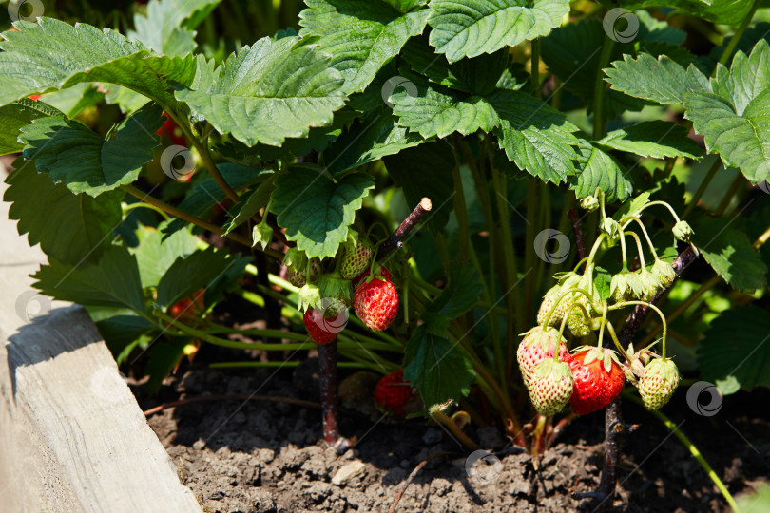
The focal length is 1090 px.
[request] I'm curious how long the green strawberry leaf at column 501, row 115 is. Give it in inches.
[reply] I make the green strawberry leaf at column 501, row 115 about 3.6 in.
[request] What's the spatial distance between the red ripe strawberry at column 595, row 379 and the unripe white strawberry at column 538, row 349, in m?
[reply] Roughly 0.030 m in a straight line.
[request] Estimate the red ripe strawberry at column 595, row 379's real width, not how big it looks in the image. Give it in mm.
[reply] Approximately 32 mm.
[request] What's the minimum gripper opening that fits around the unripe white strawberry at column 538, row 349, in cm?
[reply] I'd say 2.6 cm.
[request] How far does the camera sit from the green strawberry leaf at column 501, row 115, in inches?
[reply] Looks like 21.9 in.
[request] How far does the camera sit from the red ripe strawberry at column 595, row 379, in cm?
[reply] Close to 51.5 cm.
